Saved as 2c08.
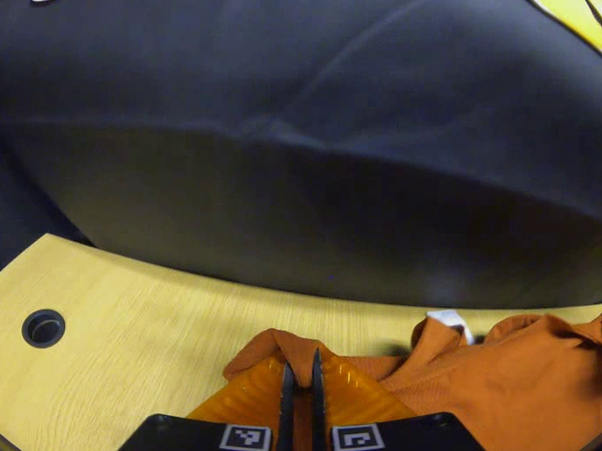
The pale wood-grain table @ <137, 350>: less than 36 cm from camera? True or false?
true

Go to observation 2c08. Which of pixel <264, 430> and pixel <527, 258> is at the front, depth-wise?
pixel <264, 430>

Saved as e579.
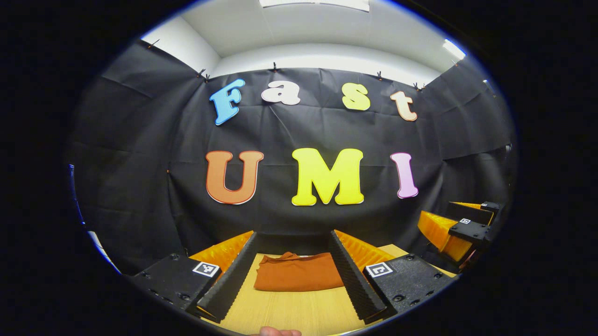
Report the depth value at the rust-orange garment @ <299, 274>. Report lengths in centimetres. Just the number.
49.9

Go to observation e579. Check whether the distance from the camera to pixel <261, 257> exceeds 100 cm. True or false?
false

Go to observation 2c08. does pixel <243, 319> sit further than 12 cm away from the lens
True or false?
true

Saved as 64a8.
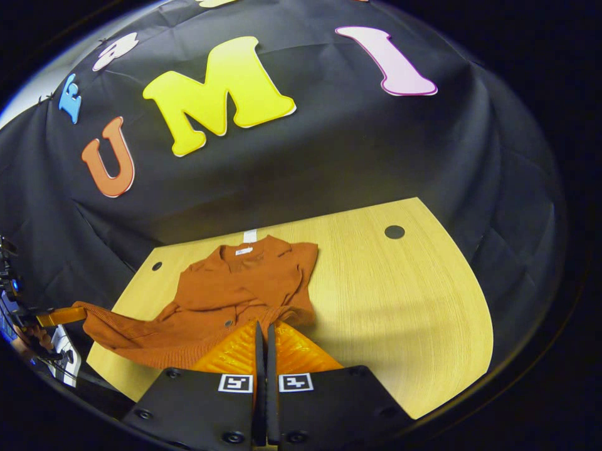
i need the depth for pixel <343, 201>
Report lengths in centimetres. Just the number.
59.3

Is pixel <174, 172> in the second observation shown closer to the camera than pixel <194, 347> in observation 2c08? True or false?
false

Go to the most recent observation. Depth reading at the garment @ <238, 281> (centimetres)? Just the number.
46.4

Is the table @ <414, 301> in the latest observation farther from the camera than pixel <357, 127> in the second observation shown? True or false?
false

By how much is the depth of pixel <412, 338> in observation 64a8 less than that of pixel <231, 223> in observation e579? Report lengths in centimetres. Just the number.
36.3

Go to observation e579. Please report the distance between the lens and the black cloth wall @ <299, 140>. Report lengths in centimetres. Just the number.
67.5

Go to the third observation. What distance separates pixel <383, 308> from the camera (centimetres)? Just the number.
33.8

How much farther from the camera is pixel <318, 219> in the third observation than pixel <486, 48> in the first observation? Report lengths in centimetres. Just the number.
55.2

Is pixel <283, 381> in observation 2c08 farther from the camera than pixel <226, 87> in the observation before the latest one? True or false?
false

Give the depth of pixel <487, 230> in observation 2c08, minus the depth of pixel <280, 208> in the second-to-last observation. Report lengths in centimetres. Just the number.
-46.8

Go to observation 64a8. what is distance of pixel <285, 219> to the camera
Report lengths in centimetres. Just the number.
63.8

